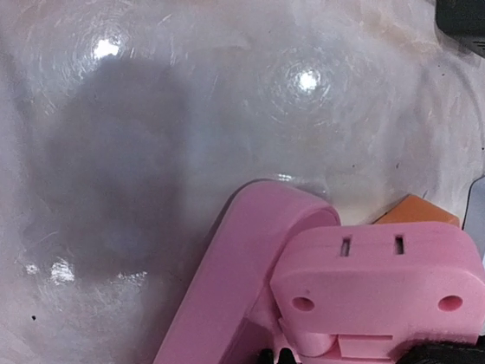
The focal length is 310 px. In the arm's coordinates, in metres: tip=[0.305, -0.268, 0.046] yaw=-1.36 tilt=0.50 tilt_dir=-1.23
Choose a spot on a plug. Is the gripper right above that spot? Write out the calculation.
Plug: pixel (374, 290)
Where the gripper would land: (230, 297)
Offset right in the picture ≈ 0.015 m
Offset up in the picture ≈ 0.039 m
Picture right, in the arm's axes = (cos(yaw), sin(yaw)) = (cos(-1.36), sin(-1.36)) = (0.209, -0.978)
Picture up, in the arm's axes = (-sin(yaw), cos(yaw)) = (0.978, 0.209)
Move = offset right · picture right + offset up · picture up = 0.015 · (0.209, -0.978) + 0.039 · (0.978, 0.209) = (0.041, -0.007) m
Target = tip + move = (0.305, -0.268) + (0.041, -0.007) = (0.346, -0.275) m
Length of the move = √(0.041² + (-0.007)²) = 0.042 m
Lined up (within 0.02 m)? 0.042 ≥ 0.02, so no
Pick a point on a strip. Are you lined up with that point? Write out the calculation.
Strip: pixel (218, 329)
Where the gripper would land: (230, 297)
Offset right in the picture ≈ -0.016 m
Offset up in the picture ≈ 0.018 m (measured parallel to the ground, though from here the point appears below the landing spot)
Picture right, in the arm's axes = (cos(yaw), sin(yaw)) = (cos(-1.36), sin(-1.36)) = (0.209, -0.978)
Picture up, in the arm's axes = (-sin(yaw), cos(yaw)) = (0.978, 0.209)
Move = offset right · picture right + offset up · picture up = -0.016 · (0.209, -0.978) + 0.018 · (0.978, 0.209) = (0.014, 0.019) m
Target = tip + move = (0.305, -0.268) + (0.014, 0.019) = (0.319, -0.249) m
Length of the move = √(0.014² + 0.019²) = 0.024 m
Lined up (within 0.02 m)? 0.024 ≥ 0.02, so no
